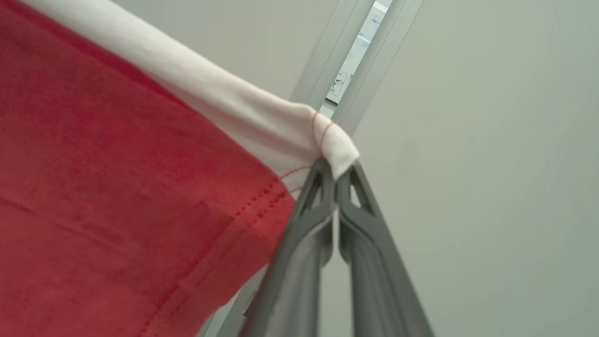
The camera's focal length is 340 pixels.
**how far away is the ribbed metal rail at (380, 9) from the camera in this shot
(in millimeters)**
377

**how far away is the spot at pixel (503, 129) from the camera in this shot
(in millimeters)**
385

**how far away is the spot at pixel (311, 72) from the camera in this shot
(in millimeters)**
397

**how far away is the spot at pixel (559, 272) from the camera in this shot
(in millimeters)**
403

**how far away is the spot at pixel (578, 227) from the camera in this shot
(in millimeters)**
394

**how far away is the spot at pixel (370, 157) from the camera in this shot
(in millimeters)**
404

